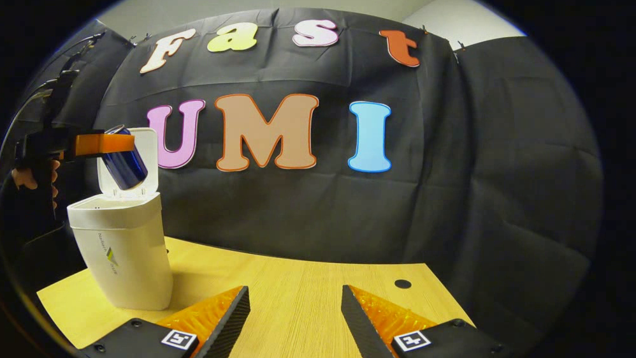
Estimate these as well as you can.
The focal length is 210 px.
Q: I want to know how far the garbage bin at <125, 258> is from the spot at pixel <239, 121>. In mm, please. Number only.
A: 591
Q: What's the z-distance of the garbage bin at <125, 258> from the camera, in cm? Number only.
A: 22.2
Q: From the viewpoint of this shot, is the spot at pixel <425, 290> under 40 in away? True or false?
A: True.
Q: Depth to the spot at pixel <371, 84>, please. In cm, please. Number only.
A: 68.1
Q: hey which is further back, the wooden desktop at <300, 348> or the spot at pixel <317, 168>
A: spot at pixel <317, 168>
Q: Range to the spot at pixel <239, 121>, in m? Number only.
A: 0.672
